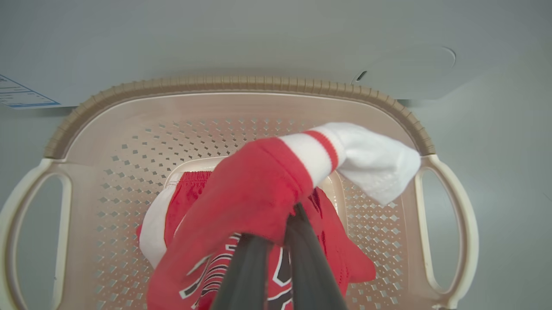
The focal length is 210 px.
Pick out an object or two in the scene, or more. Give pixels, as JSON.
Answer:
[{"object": "clothes", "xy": [254, 194]}]

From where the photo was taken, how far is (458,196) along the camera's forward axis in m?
0.101

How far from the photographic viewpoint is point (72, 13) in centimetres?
13.4
